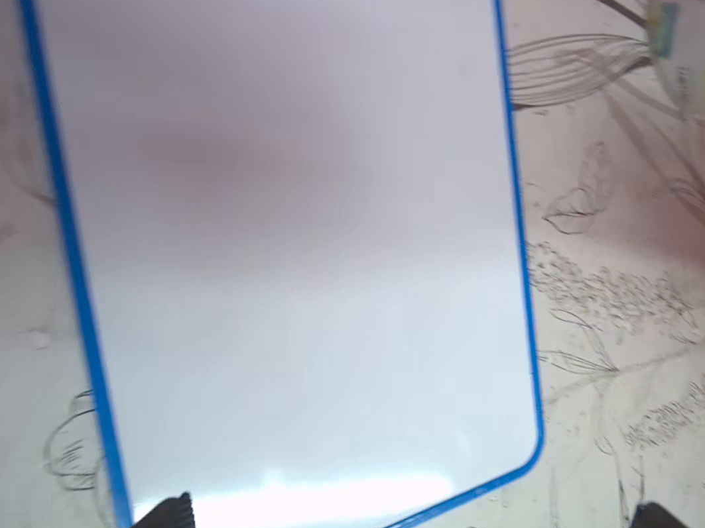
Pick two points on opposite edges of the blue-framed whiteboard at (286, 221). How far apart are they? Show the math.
True size ≈ 21.3 cm
Edge pixels: (68, 260), (518, 180)
Apparent size = sqrt((518 - 68)^2 + (260 - 180)^2) = 457 px
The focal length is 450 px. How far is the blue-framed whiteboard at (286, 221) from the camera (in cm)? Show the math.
Distance from the camera = focal length * true size / apparent size = 450 * 21.3 / 457 = 21.0 cm
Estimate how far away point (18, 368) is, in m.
0.163
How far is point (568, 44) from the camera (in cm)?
27.0
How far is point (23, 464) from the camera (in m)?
0.165
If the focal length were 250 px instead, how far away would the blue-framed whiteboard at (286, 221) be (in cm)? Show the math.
Distance from the camera = focal length * true size / apparent size = 250 * 21.3 / 457 = 11.7 cm
